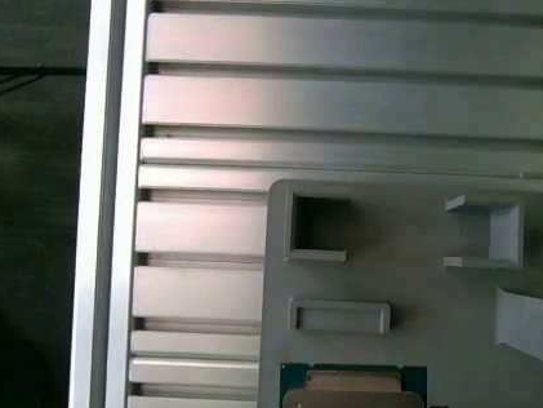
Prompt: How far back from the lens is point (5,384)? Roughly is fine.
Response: Approximately 120 centimeters.

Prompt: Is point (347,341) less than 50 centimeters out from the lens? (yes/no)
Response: Yes.

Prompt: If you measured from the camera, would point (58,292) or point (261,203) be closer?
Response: Point (261,203).

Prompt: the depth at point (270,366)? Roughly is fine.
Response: Approximately 30 centimeters.

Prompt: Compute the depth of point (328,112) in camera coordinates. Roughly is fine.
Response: Approximately 32 centimeters.

